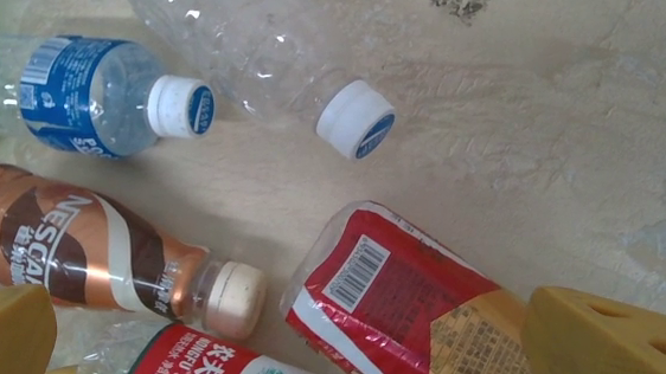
Operator: In standard image coordinates, where y grows downward, which of the blue-labelled bottle located at (74, 95) or the crumpled red-labelled bottle located at (405, 314) has the larger y value?
Robot: The crumpled red-labelled bottle
Operator: Shove the blue-labelled bottle located at (74, 95) away from the crumpled red-labelled bottle located at (405, 314): does it go right or left in this picture?
Robot: Left
Operator: If the two objects were slid sideways until they lined up along the camera's line of sight, which would block the other from view, the blue-labelled bottle located at (74, 95) or the crumpled red-labelled bottle located at (405, 314)?
Robot: The crumpled red-labelled bottle
Operator: Passing an item from the spot of the crumpled red-labelled bottle located at (405, 314) to the spot of the blue-labelled bottle located at (74, 95), which image direction does it move: left or right?
Robot: Left
Operator: Turn the image a quarter turn counterclockwise. Which of the crumpled red-labelled bottle located at (405, 314) or the blue-labelled bottle located at (74, 95) would then be further right?
Robot: The crumpled red-labelled bottle
Operator: If the crumpled red-labelled bottle located at (405, 314) were perfectly sharp in this shot, would any blur on the blue-labelled bottle located at (74, 95) come from it being in front of the focus or behind the focus?
Robot: Behind the focus
